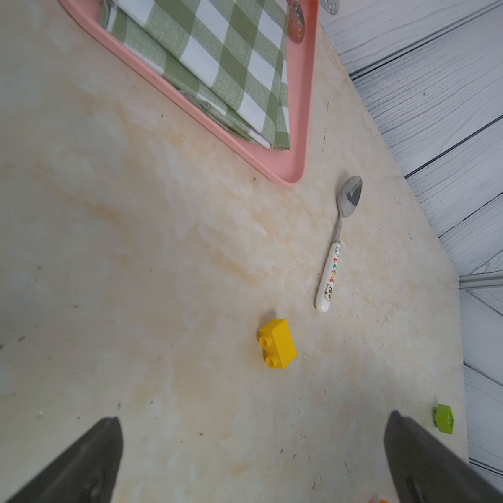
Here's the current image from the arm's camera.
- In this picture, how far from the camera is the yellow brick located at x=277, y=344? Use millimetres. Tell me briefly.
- It's roughly 219 millimeters from the lens.
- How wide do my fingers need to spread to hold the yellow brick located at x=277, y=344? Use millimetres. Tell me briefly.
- That'd be about 25 millimeters.
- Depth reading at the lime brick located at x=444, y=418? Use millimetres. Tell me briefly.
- The camera is 490 millimeters from the lime brick located at x=444, y=418.
